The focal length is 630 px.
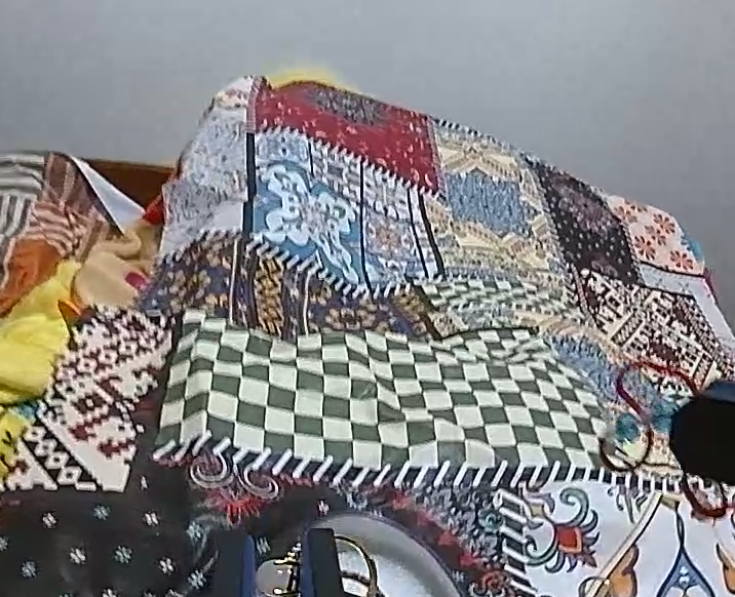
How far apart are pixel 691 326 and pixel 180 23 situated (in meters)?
1.253

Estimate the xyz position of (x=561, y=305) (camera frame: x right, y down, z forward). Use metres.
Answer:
(0.191, 0.002, 0.605)

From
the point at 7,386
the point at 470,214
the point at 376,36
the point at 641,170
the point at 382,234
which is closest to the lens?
the point at 7,386

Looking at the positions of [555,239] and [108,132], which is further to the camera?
[108,132]

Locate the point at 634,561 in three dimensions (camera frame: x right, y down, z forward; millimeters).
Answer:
(141, 128, 283)

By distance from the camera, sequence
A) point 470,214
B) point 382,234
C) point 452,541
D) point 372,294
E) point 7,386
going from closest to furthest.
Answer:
point 452,541 → point 7,386 → point 372,294 → point 382,234 → point 470,214

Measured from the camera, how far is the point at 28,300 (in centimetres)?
55.9

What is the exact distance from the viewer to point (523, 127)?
61.56 inches

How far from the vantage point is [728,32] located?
142.1 cm

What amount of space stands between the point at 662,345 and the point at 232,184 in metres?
0.514

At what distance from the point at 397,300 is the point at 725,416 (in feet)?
1.530

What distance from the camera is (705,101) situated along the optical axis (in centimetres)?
152.5

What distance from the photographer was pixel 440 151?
832 millimetres

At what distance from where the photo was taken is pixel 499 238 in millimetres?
723

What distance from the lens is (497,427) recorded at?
0.331m

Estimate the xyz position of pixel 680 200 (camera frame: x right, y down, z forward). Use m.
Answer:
(0.920, -0.311, 1.684)

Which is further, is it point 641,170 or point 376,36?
point 641,170

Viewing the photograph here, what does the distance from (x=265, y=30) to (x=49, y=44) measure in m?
0.532

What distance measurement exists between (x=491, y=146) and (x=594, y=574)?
68.9 centimetres

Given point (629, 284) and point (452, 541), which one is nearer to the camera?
point (452, 541)

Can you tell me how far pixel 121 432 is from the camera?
285 mm

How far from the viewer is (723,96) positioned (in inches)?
59.68

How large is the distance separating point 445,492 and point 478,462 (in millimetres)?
25
